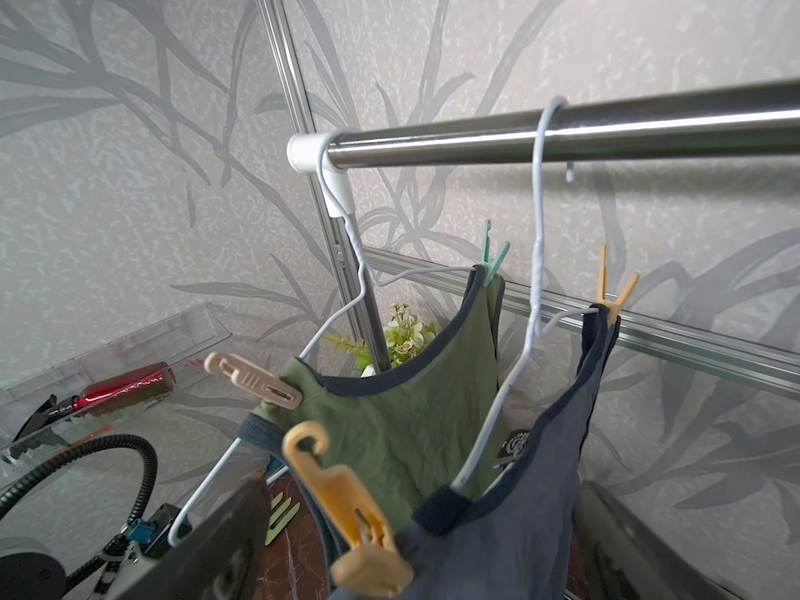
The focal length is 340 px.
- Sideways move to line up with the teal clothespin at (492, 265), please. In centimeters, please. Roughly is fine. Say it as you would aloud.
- nine centimetres to the right
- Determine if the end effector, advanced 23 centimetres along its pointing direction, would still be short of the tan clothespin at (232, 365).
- no
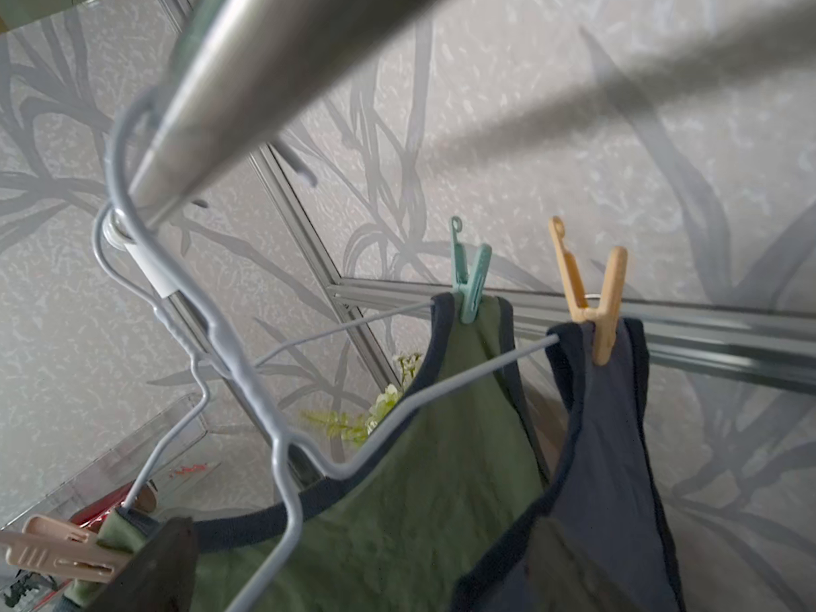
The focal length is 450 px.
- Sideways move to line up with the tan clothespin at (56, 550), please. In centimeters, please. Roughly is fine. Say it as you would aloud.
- fifteen centimetres to the left
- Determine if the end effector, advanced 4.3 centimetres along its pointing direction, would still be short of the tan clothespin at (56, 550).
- yes
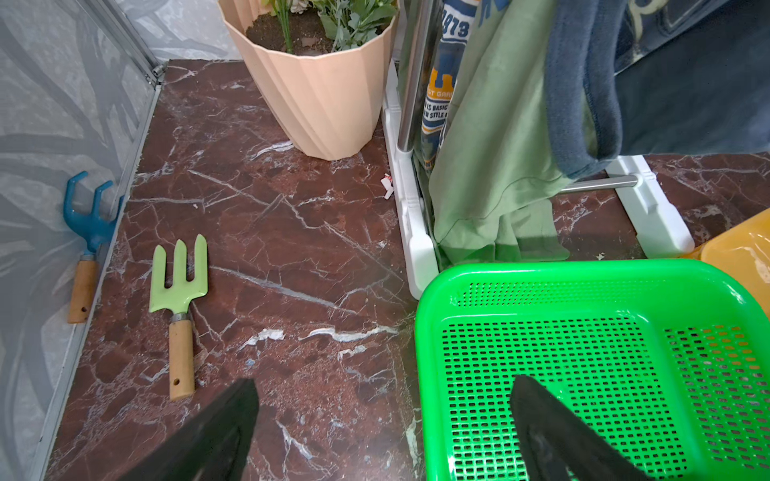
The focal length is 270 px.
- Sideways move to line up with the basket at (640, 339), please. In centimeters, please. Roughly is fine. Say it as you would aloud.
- thirty-five centimetres to the right
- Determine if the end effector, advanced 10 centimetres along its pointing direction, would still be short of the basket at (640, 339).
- yes
